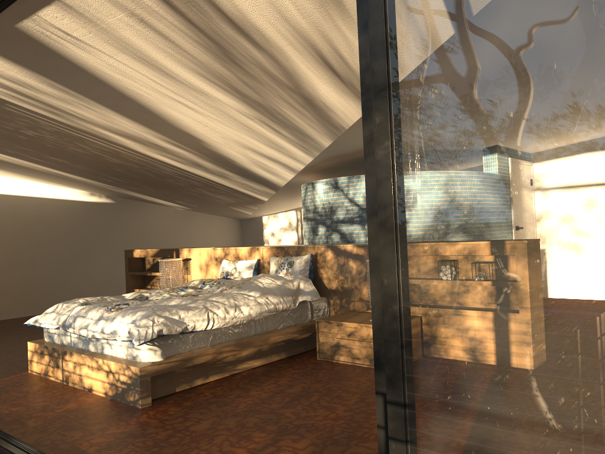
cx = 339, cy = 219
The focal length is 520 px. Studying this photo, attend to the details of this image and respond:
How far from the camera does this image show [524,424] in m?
1.10

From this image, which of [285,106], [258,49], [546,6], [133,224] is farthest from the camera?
[133,224]

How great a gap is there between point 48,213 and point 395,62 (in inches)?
340

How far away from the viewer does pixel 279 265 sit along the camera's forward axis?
528 cm

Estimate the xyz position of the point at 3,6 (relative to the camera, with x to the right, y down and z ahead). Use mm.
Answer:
(-1910, -1210, 2977)

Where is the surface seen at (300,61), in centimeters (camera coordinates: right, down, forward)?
(-26, -106, 351)

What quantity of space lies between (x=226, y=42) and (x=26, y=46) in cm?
140

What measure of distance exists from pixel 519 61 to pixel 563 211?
33 centimetres

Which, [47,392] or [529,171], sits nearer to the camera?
[529,171]

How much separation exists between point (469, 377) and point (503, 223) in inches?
14.0

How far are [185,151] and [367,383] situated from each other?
140 inches

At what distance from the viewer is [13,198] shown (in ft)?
26.4

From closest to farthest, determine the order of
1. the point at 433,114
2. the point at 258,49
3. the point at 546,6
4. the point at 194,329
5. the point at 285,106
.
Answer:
1. the point at 546,6
2. the point at 433,114
3. the point at 258,49
4. the point at 194,329
5. the point at 285,106

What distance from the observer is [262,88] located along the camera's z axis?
4023 mm

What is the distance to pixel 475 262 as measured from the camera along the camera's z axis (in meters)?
1.16

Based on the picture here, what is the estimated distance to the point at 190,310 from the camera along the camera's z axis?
12.9ft

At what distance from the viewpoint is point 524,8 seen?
3.56 ft

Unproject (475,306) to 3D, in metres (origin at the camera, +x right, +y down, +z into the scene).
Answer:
(0.30, 0.19, 1.16)

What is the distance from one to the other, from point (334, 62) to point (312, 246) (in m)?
2.23

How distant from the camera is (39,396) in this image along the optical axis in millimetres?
3839

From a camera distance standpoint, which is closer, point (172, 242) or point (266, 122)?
point (266, 122)

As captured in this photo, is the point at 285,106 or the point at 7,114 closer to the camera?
the point at 285,106

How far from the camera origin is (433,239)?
1.22m
